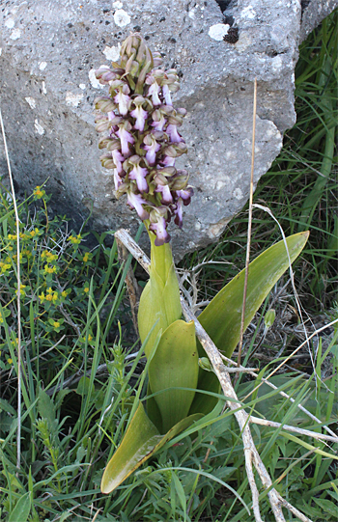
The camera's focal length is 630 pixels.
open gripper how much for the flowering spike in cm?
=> 8.4
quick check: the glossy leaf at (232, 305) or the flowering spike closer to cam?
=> flowering spike
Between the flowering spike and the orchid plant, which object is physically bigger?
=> orchid plant
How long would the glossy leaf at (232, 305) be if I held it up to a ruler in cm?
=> 25.3
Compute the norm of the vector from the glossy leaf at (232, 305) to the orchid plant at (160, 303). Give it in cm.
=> 10.3
